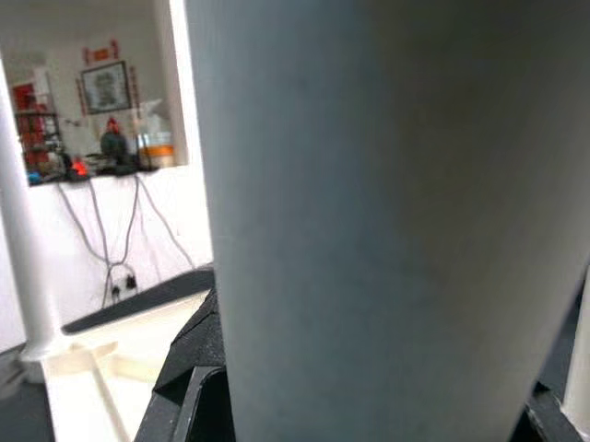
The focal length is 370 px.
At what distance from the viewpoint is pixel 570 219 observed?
0.047 meters

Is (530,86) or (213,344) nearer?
(530,86)

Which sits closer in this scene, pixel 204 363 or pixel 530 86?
pixel 530 86

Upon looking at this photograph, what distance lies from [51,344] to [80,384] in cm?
7.1

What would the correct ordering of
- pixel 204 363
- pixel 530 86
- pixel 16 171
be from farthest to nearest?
pixel 16 171 > pixel 204 363 > pixel 530 86

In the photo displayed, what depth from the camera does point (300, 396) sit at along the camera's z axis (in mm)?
56

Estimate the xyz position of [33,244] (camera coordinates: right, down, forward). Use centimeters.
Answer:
(-32.2, 3.5, 45.5)

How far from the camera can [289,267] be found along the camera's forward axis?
0.049m

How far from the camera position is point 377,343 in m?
0.050

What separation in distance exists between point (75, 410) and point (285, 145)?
467mm

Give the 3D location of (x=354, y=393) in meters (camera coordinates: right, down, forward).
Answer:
(0.009, 0.026, 0.054)

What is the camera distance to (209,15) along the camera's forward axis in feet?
0.147

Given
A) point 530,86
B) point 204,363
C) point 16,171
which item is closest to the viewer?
point 530,86

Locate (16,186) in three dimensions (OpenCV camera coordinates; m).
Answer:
(-0.322, -0.034, 0.427)

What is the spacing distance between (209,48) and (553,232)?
4.9 cm

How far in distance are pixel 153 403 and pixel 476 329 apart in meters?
0.052

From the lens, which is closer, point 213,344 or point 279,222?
point 279,222

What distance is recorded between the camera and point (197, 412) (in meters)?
0.061

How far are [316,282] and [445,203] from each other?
0.061 ft

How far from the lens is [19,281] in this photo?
17.36 inches

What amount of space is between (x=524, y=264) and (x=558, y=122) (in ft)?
0.057

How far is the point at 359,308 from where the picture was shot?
1.90 inches

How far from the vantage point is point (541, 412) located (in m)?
0.061
